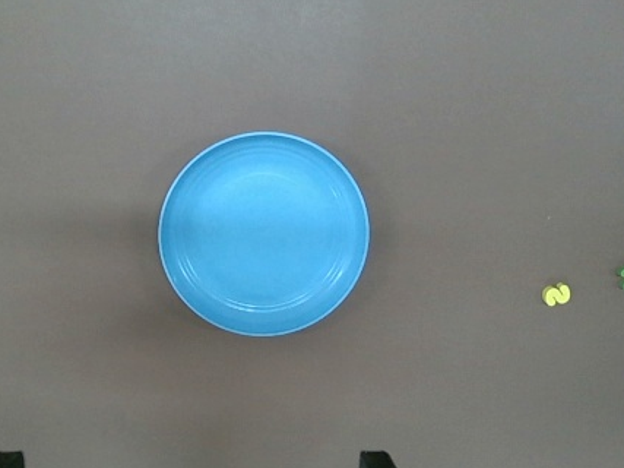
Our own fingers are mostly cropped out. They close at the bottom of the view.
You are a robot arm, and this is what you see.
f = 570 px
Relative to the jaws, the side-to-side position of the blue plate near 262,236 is 41 millimeters right.
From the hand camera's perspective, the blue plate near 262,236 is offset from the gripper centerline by 41 millimeters up.
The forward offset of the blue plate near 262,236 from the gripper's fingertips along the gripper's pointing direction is 389 millimeters.
